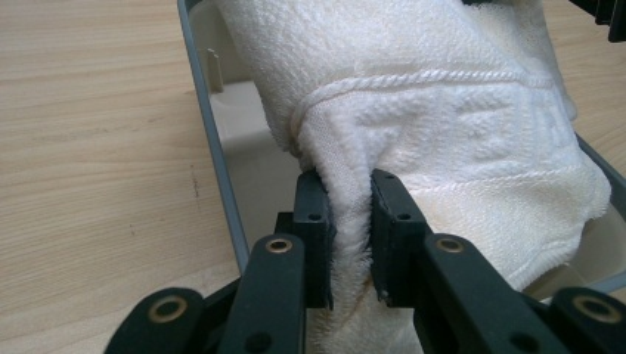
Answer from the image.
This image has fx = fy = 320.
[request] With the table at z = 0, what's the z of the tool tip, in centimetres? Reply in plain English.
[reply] The fingertips are 11 cm off the table.
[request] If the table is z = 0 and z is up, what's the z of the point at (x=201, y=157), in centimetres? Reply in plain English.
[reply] Measured up from the table, the point at (x=201, y=157) is at 0 cm.
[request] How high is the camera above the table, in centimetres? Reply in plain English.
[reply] The lens's height over the table is 20 cm.
